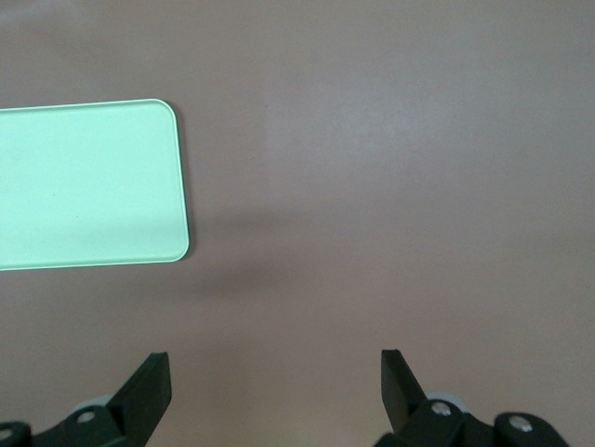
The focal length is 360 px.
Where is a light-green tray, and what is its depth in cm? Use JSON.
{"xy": [91, 186], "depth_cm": 59.6}
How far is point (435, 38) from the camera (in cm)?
54.7
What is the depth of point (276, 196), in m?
0.594
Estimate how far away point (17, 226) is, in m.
0.609
